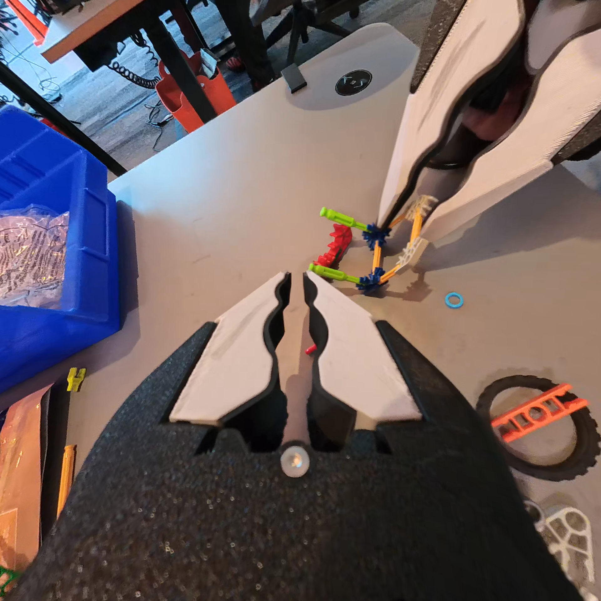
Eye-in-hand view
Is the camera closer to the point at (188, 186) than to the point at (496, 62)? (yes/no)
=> no
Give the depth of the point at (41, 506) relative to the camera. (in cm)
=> approximately 19.2 cm
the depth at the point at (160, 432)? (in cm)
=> approximately 6.0 cm
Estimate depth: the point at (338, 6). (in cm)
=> approximately 21.0 cm
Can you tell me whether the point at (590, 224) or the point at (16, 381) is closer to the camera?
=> the point at (590, 224)
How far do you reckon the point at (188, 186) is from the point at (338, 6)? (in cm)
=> approximately 20.6 cm
